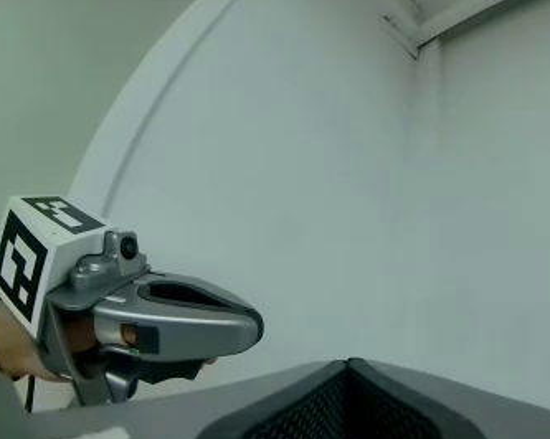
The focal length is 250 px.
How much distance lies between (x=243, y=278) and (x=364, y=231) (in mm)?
436

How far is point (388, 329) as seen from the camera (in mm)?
777

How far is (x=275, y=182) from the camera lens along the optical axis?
72.4 cm

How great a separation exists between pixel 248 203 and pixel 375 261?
48.3cm

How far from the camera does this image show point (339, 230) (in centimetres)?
78.2

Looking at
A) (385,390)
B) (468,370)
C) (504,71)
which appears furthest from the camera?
(504,71)

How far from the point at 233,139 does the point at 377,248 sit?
0.590 meters

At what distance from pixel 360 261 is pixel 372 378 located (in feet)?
2.520

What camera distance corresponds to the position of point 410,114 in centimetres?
101.4

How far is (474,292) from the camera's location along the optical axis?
558 millimetres

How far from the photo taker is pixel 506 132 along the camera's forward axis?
2.010ft

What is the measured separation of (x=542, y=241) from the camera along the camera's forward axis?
423mm

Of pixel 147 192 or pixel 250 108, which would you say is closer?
pixel 147 192

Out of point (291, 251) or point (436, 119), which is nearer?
point (291, 251)

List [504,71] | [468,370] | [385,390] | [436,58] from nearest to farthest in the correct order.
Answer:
[385,390] → [468,370] → [504,71] → [436,58]

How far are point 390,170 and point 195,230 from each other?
73.6 centimetres

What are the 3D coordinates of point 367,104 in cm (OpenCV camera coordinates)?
(34.4, -46.8, 91.0)

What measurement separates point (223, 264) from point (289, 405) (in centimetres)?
59.3

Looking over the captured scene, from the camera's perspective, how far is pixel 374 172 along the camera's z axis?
34.46 inches

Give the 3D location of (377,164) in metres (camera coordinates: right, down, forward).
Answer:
(0.378, -0.219, 0.886)

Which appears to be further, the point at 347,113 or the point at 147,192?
the point at 347,113

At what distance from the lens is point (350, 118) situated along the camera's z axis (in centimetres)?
86.5

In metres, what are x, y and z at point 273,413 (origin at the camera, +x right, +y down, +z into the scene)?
(-0.004, 0.057, 0.064)
